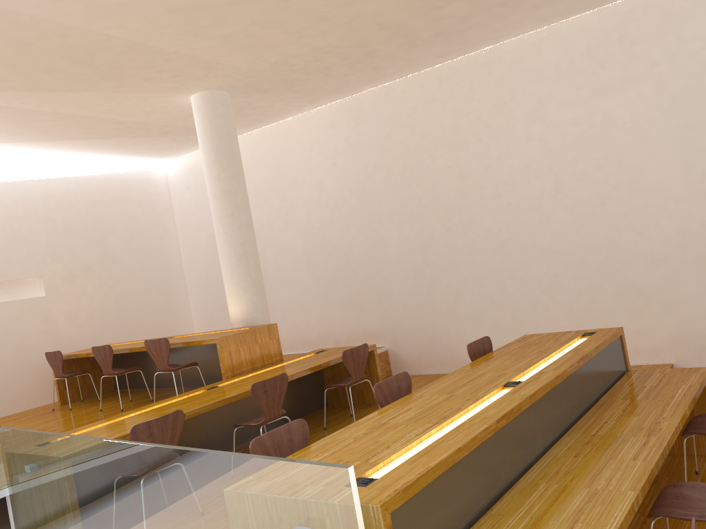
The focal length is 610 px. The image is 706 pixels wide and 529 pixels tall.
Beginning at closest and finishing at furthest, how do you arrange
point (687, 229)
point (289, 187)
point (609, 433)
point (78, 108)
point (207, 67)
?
1. point (609, 433)
2. point (687, 229)
3. point (207, 67)
4. point (78, 108)
5. point (289, 187)

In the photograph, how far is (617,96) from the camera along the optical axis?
5.68 meters

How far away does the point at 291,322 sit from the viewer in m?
8.47

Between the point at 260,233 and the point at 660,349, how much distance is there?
5275mm

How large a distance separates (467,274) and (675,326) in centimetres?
211

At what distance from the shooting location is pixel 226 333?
19.7ft

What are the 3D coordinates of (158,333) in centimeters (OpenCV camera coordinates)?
(-294, 104, 926)

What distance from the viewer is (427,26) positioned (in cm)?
564

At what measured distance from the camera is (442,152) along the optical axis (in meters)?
6.82

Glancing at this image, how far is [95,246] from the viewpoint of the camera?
341 inches

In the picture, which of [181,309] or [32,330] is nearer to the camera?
[32,330]

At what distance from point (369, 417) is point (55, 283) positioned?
6428 millimetres

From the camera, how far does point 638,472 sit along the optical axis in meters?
2.64

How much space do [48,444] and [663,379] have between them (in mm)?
3822

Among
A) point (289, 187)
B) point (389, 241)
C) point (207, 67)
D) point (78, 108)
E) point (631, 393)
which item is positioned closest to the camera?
point (631, 393)

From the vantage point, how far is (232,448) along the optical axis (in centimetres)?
541

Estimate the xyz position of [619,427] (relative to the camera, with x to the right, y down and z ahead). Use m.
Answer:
(1.42, 0.87, 3.26)

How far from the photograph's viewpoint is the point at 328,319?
8069 mm

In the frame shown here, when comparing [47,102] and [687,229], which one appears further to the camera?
[47,102]

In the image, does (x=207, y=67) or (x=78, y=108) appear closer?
(x=207, y=67)

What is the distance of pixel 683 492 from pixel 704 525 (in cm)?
61

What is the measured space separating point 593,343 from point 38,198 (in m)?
7.20

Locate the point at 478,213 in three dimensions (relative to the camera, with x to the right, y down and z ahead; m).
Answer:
(1.36, -0.56, 6.63)
